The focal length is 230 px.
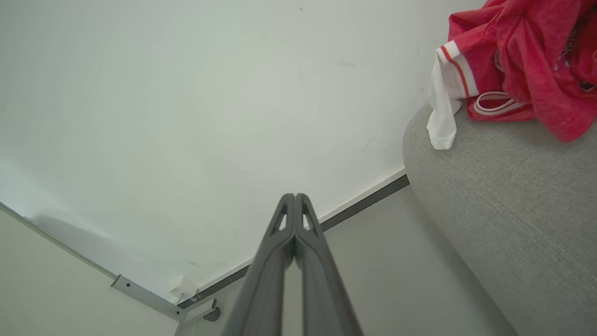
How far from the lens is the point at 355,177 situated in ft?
2.38

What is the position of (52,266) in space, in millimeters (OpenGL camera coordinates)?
(-754, -248, -659)

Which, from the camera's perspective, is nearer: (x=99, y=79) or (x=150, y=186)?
(x=99, y=79)

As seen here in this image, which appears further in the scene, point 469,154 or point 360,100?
point 360,100

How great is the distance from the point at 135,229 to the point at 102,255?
0.25m

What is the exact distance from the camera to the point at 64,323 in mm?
610

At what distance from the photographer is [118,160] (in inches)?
27.33

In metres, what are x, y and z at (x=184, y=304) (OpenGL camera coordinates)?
(-0.511, -0.533, -1.009)

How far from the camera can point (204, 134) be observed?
652mm

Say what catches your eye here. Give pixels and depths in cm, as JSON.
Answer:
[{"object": "seat", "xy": [508, 205], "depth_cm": 20.4}]

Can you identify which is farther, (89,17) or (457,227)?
(89,17)

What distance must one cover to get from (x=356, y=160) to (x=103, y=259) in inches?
42.99

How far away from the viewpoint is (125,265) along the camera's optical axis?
95.0 centimetres

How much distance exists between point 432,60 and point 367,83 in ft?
0.54

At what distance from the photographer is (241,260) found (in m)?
0.93

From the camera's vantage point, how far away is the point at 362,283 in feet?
2.00

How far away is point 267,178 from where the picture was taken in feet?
2.39

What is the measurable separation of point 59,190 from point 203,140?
22.83 inches
